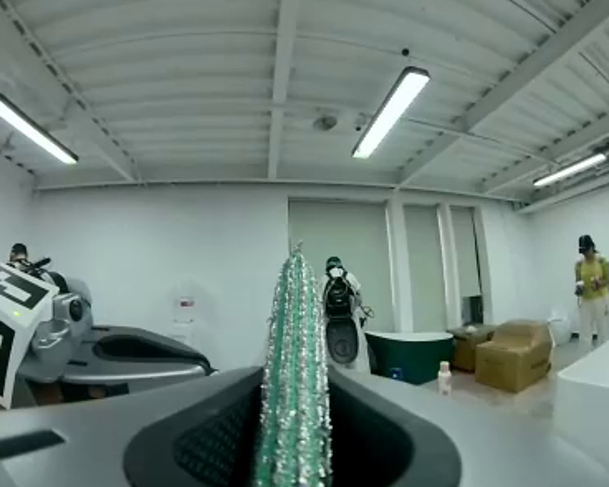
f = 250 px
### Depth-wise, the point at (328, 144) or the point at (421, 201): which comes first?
the point at (328, 144)

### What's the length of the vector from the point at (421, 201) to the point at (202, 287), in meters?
about 3.5 m

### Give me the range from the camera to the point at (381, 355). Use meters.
about 2.8 m

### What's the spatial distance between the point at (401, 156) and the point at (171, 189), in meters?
about 3.2 m

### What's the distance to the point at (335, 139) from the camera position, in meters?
about 2.8 m

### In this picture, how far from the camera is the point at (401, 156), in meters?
about 3.1 m

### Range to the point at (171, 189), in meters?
about 3.2 m

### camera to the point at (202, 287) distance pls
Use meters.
about 3.1 m

